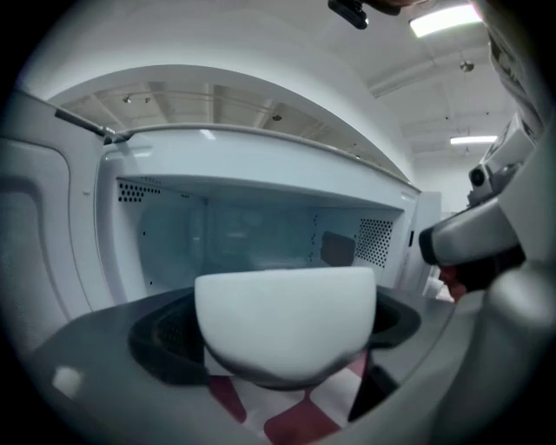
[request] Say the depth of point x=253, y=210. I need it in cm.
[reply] 34.5 centimetres from the camera.
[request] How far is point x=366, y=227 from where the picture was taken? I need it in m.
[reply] About 0.188 metres from the camera.
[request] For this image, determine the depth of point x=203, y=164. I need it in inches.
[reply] Maybe 3.0 inches.
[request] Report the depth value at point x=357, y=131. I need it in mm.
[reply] Roughly 1461 millimetres from the viewpoint.
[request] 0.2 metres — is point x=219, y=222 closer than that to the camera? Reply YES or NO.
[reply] NO
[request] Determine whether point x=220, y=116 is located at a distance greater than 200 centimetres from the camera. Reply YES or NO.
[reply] YES
